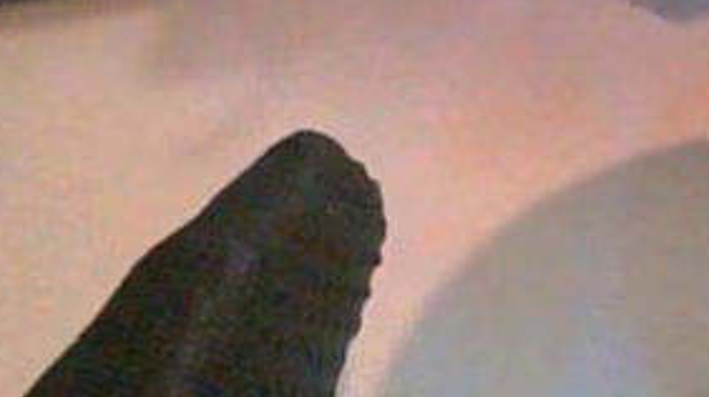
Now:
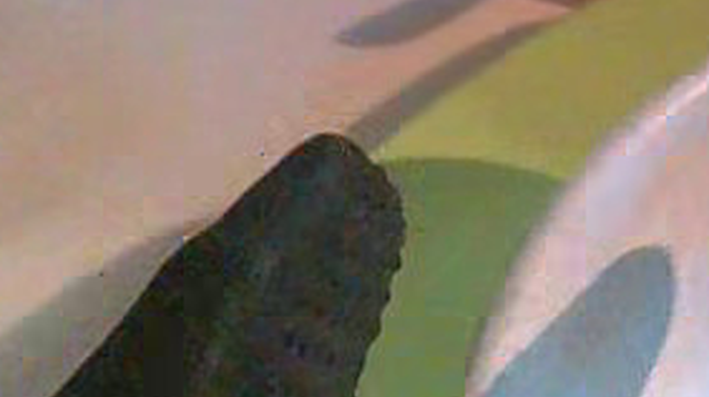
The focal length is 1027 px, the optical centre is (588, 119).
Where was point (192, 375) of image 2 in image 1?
on the gripper
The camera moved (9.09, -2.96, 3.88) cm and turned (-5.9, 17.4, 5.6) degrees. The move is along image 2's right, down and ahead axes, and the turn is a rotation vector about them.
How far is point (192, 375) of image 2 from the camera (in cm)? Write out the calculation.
In image 1: it moves with the camera, so can't triangulate
Depth by eye ≈ 6.7 cm
